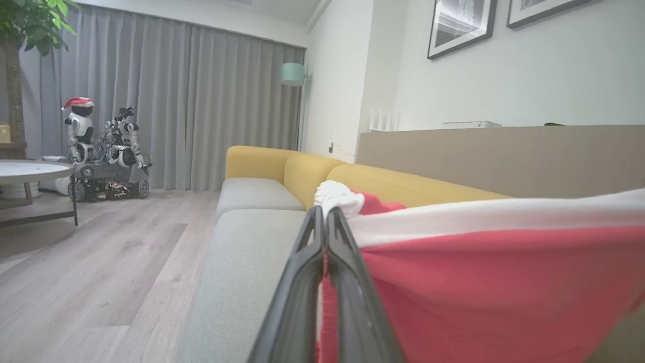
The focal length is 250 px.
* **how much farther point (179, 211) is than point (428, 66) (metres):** 0.83
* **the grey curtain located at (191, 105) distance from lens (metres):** 3.09
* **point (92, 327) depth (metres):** 0.87
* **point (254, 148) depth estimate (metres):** 2.69
